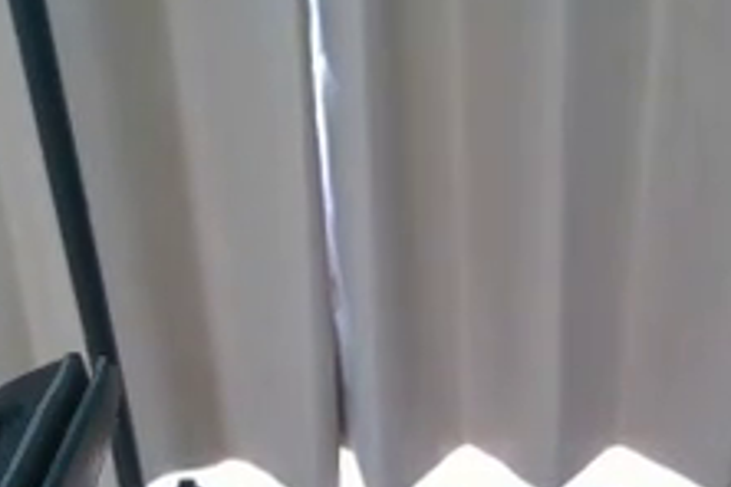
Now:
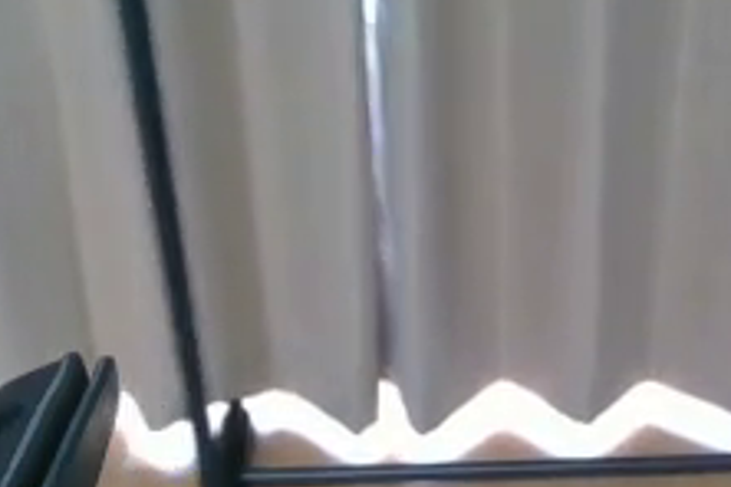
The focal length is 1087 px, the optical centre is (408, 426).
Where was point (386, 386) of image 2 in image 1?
[346, 454]
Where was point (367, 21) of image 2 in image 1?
[315, 91]
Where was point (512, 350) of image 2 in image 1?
[474, 414]
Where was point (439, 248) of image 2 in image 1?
[396, 328]
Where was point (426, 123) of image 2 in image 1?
[379, 203]
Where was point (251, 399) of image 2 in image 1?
[203, 471]
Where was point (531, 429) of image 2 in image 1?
out of view
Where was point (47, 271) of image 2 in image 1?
out of view
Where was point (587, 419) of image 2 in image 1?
out of view
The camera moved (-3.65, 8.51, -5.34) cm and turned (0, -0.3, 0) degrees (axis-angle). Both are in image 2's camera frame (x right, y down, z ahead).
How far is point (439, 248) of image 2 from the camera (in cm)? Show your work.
Same point in image 1: (396, 328)
Lens distortion: small
With the camera's turn undone = (396, 328) rotated by (0, 0.3, 0) degrees = (402, 328)
Parallax in y = 328 - 248 = 80 px
Pixels from centre = 328 - 426 = -98 px
Depth = (focal length * move down - pixels from centre * move ahead) / parallax = (1087 * 8.51 - (-98) * (-5.34)) / 80 = (9250.37 - 523.32) / 80 = 8727.05 / 80 = 109.1 cm
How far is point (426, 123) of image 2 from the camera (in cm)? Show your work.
Same point in image 1: (379, 203)
Lens distortion: small
With the camera's turn undone = (379, 203) rotated by (0, 0.3, 0) degrees = (385, 203)
Parallax in y = 203 - 123 = 80 px
Pixels from centre = 203 - 426 = -223 px
Depth = (focal length * move down - pixels from centre * move ahead) / parallax = (1087 * 8.51 - (-223) * (-5.34)) / 80 = (9250.37 - 1190.82) / 80 = 8059.55 / 80 = 100.7 cm
